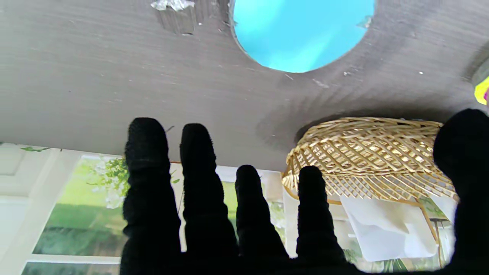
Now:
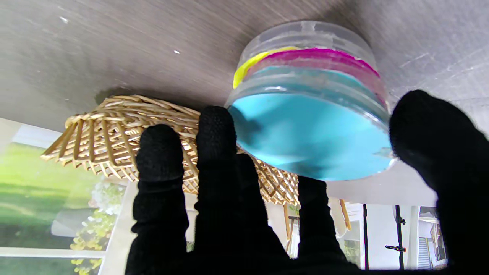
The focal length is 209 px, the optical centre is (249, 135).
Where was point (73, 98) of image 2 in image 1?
[280, 133]
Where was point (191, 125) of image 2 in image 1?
[400, 130]
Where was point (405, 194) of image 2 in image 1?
out of view
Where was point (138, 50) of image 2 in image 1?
[382, 81]
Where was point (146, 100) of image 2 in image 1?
[354, 119]
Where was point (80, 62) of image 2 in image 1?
[320, 102]
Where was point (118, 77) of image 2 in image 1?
[341, 106]
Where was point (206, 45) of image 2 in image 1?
[453, 60]
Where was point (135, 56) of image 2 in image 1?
[376, 86]
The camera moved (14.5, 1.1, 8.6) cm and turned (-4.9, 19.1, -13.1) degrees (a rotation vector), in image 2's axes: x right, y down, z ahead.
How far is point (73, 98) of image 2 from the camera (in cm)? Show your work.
In image 1: (280, 133)
Lens distortion: small
Without the rotation = (280, 133) rotated by (4.9, -19.1, 13.1) degrees = (212, 114)
Shift in x = 212 - 73 = 139 px
Pixels from centre = 212 - 249 = -37 px
Depth = (focal length * move right - pixels from centre * move ahead) / shift = (209 * 14.5 - (-37) * 8.6) / 139 = (3030.5 - (-318.2)) / 139 = 3348.7 / 139 = 24.1 cm
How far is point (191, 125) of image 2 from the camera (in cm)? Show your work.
In image 1: (400, 130)
Lens distortion: small
Without the rotation = (400, 130) rotated by (4.9, -19.1, 13.1) degrees = (312, 136)
Shift in x = 312 - 191 = 121 px
Pixels from centre = 312 - 249 = 63 px
Depth = (focal length * move right - pixels from centre * move ahead) / shift = (209 * 14.5 - 63 * 8.6) / 121 = (3030.5 - 541.8) / 121 = 2488.7 / 121 = 20.6 cm
